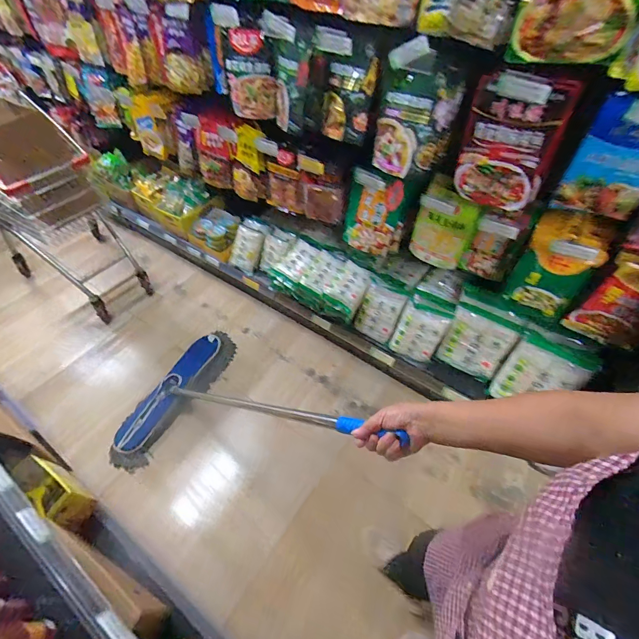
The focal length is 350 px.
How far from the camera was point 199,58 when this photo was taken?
1524 millimetres

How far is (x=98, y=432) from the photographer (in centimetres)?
151.8

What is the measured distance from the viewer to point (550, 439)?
1.321 feet

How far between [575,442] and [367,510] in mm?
1135

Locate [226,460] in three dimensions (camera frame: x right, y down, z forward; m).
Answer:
(-0.375, 0.566, 1.413)

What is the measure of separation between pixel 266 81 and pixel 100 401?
155.7 cm

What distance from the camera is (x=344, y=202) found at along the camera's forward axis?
134.5 centimetres

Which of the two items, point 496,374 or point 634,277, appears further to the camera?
point 496,374

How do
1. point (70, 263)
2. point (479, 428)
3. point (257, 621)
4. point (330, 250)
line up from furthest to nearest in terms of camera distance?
point (70, 263), point (330, 250), point (257, 621), point (479, 428)

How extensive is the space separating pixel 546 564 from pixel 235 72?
5.058ft

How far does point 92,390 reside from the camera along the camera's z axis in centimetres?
167.9

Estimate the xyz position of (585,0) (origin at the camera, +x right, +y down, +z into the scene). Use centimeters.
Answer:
(49.0, -58.8, 64.7)

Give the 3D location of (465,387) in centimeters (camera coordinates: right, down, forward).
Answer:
(59.9, 28.1, 144.3)

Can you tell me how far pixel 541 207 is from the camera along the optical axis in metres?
0.955

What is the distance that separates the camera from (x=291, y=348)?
1.726 metres

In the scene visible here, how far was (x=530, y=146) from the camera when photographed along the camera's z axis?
0.878m

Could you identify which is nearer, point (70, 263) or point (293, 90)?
point (293, 90)

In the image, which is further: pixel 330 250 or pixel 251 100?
pixel 330 250

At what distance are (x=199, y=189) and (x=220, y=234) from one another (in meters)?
0.466

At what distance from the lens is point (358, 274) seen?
153.4 cm

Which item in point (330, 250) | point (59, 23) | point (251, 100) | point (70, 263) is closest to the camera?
point (251, 100)

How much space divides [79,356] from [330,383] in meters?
1.257

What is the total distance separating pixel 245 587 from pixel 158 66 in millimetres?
2049
